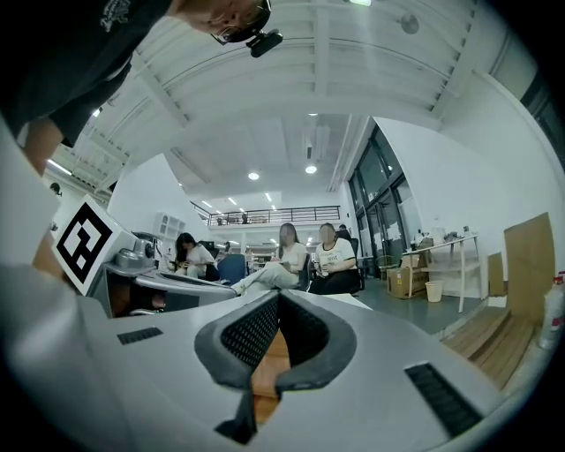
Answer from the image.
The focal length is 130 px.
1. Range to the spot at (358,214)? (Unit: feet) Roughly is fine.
Approximately 17 feet.
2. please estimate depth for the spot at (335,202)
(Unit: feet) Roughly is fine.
Approximately 22 feet.
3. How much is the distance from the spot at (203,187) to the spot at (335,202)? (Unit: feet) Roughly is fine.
Approximately 25 feet.
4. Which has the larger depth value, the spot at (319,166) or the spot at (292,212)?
The spot at (292,212).
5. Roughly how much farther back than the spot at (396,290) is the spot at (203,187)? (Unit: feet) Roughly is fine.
Approximately 19 feet.
